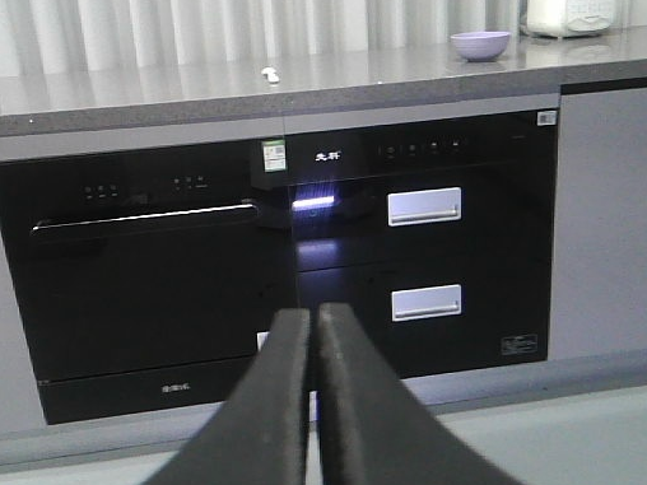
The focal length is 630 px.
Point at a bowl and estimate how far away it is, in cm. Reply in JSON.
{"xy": [474, 45], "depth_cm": 139.2}
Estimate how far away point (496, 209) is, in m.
1.38
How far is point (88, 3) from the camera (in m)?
1.75
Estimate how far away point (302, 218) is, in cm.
133.0
